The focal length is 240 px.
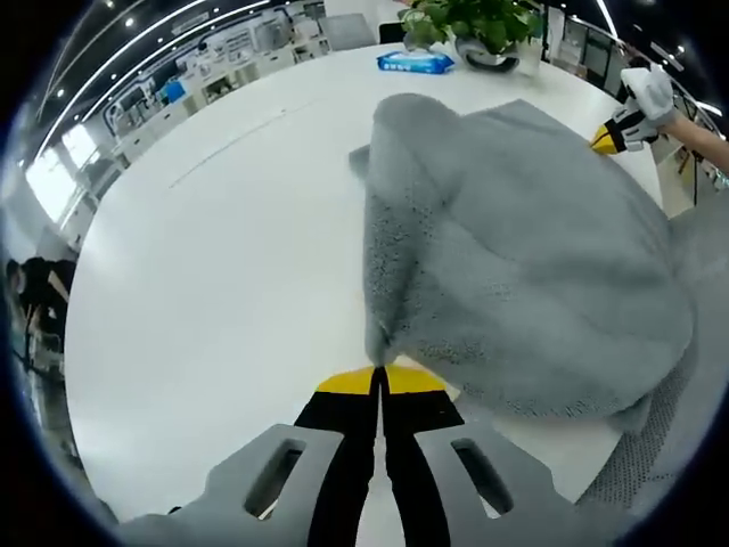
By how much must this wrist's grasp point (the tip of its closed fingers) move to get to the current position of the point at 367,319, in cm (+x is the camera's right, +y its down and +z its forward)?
(-0.1, -1.9, 1.7)

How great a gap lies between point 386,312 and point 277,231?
113 millimetres

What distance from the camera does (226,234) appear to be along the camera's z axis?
0.195 meters

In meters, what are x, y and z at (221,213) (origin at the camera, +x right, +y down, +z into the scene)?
(-0.159, -0.056, 0.212)

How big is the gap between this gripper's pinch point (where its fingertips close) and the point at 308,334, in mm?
41

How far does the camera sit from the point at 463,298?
0.133 meters

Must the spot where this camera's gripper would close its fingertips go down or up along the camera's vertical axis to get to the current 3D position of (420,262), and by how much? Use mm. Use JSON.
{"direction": "up", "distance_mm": 53}

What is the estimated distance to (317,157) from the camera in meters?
0.237

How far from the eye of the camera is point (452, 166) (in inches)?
6.92

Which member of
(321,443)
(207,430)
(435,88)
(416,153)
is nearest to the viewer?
(321,443)

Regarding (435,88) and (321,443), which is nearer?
(321,443)

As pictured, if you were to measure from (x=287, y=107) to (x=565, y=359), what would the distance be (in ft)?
1.659

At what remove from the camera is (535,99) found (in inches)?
12.83

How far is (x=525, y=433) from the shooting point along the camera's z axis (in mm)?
92

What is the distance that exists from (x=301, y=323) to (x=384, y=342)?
5.3 cm

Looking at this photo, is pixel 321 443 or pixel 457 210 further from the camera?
pixel 457 210

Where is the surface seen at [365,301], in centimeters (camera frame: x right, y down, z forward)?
(-0.5, 2.1, 14.7)

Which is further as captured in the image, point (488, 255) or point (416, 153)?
point (416, 153)

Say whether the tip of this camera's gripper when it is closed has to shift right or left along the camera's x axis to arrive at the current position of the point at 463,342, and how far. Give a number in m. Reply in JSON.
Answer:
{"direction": "right", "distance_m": 0.051}

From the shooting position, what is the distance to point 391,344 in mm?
130

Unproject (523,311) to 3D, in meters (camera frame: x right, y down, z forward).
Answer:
(0.087, 0.026, 0.119)

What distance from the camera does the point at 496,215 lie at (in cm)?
15.5

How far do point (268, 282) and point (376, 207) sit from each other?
3.69 inches

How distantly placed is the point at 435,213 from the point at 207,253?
20.0 centimetres

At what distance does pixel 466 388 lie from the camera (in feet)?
0.367

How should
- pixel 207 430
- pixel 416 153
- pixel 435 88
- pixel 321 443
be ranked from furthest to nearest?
1. pixel 435 88
2. pixel 416 153
3. pixel 207 430
4. pixel 321 443

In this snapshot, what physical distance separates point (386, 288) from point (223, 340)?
0.395ft
